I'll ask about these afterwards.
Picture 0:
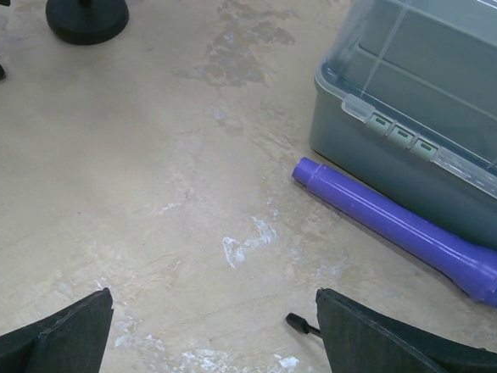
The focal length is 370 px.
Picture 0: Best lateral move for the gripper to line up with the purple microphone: right.
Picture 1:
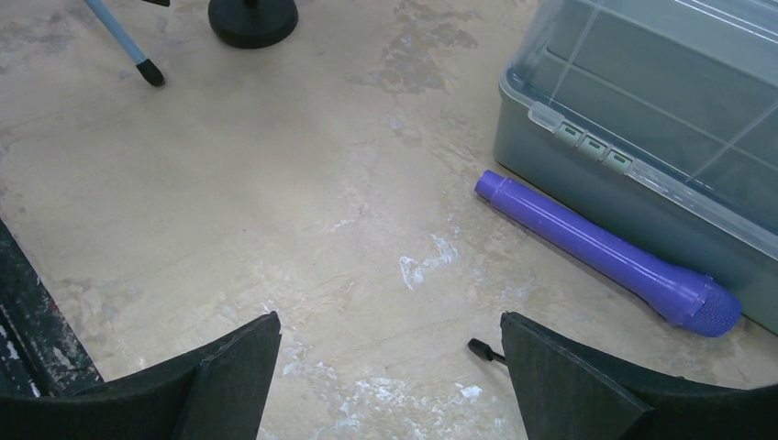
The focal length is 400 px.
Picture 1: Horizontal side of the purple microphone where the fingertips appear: left
